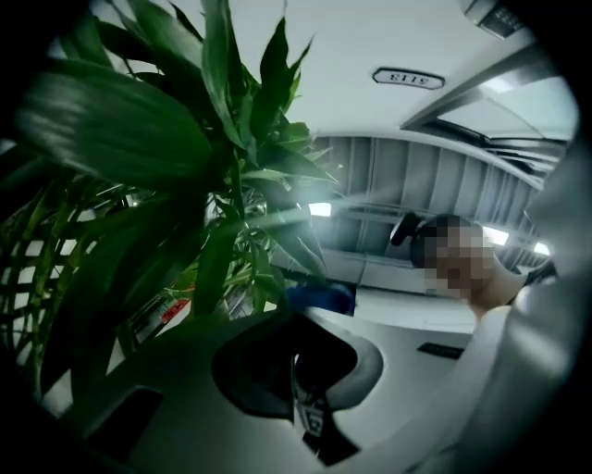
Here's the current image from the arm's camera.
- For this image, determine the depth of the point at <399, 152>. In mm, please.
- I'd say 1382 mm.
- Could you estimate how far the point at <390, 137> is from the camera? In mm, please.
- 1262 mm.
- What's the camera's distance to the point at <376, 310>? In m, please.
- Around 2.027 m.
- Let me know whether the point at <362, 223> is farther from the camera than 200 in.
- nope
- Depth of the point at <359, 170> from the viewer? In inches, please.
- Close to 67.4 in.
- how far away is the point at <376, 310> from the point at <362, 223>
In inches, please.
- About 59.8 in apart.
